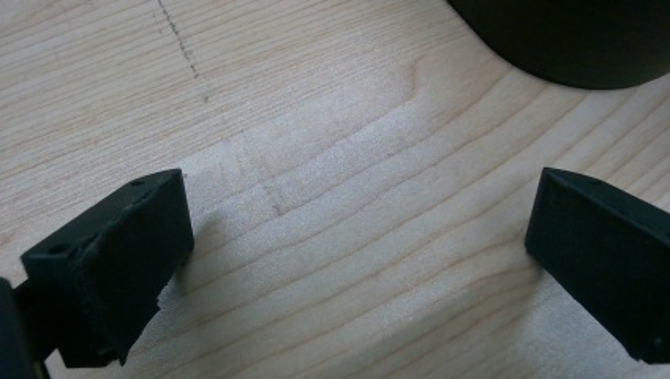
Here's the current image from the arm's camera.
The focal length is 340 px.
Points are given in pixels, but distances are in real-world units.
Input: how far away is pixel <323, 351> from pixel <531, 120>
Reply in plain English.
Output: roughly 3.8 inches
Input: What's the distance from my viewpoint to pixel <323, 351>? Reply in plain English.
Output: 3.4 inches or so.
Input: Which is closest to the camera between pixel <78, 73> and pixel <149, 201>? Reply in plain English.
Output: Pixel <149, 201> is the nearer one.
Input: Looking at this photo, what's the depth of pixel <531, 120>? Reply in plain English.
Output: About 4.4 inches.
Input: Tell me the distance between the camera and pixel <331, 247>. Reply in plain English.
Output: It's 3.8 inches away.
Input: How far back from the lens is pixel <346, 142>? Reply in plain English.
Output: It's roughly 4.3 inches from the lens.
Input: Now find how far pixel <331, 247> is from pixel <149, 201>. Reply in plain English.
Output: It comes to 1.9 inches.
